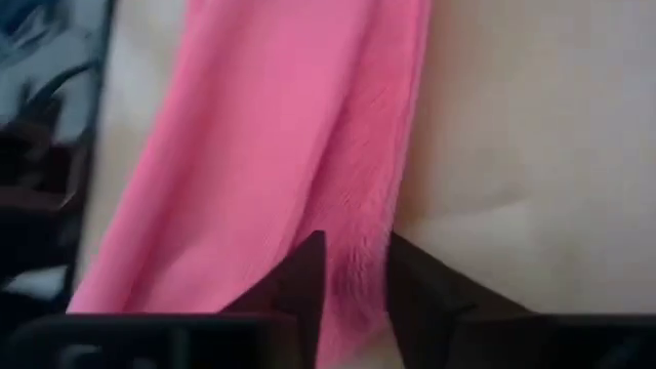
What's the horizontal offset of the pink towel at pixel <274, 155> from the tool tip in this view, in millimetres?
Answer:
left 33 millimetres
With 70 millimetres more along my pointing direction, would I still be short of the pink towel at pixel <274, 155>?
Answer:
no
